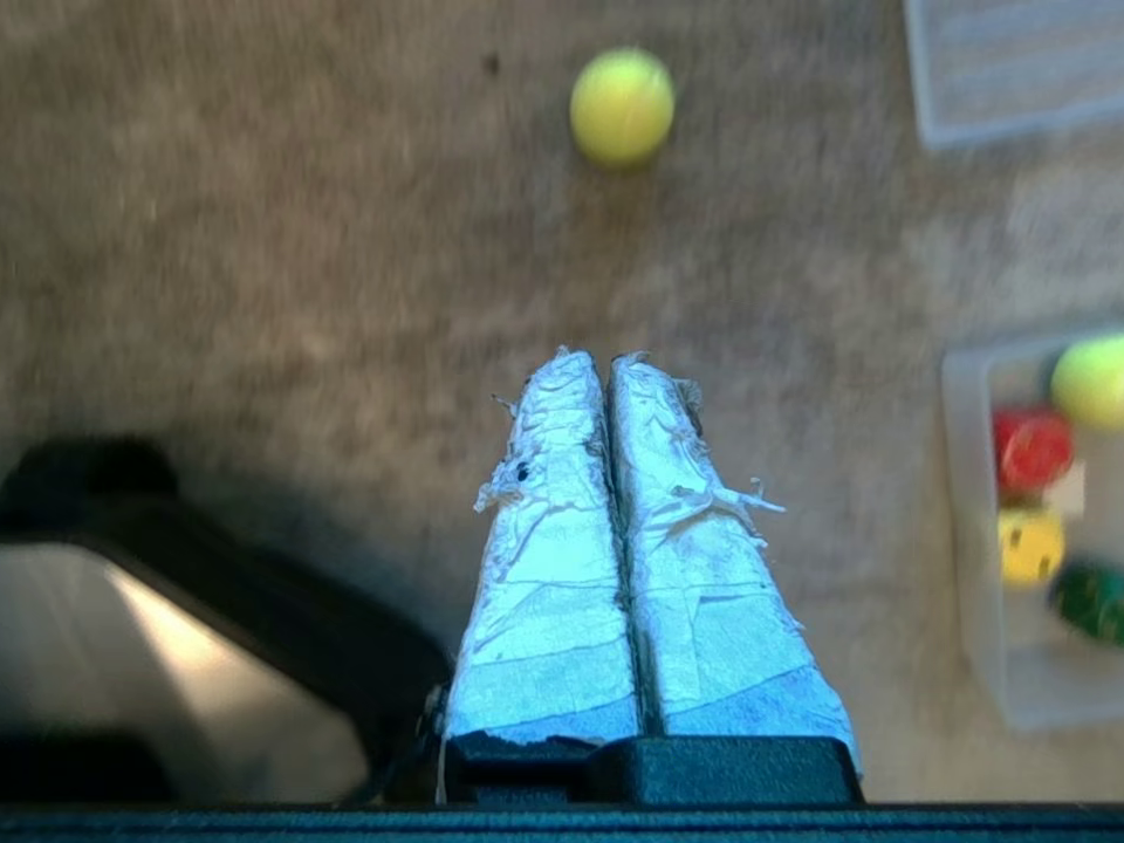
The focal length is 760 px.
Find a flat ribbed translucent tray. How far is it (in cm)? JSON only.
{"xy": [1055, 64], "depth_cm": 51.0}
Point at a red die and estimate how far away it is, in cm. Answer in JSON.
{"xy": [1030, 450], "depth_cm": 52.1}
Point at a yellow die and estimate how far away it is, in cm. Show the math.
Pixel: (1030, 547)
Endpoints: (1031, 511), (1033, 587)
Size in pixels = √((1033 − 1031)² + (587 − 511)²) = 76 px
Physical size ≈ 5.5 cm
Distance = focal length × physical size ÷ size in pixels = 760 × 5.5 ÷ 76 = 55.0 cm
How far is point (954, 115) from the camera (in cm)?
51.9
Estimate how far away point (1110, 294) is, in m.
0.55
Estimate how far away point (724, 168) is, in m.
0.53
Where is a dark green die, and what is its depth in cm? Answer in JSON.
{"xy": [1110, 602], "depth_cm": 54.2}
